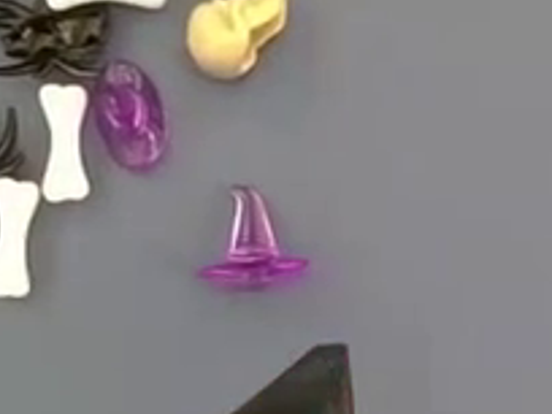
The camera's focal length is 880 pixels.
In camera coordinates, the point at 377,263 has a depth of 7.6 inches.
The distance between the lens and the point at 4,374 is 7.5 inches.
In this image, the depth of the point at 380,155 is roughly 7.7 inches.
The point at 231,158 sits 7.7 inches from the camera.
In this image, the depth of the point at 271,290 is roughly 7.6 inches.
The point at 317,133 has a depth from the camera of 7.7 inches.
